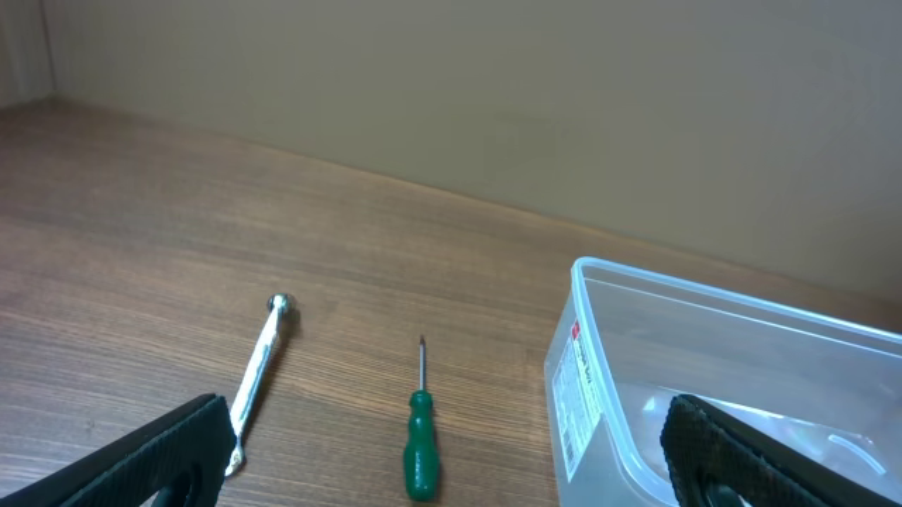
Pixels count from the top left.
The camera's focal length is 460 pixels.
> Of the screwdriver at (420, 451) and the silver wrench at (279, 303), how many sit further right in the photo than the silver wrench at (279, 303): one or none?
one
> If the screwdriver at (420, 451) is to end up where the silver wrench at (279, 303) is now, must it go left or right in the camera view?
left
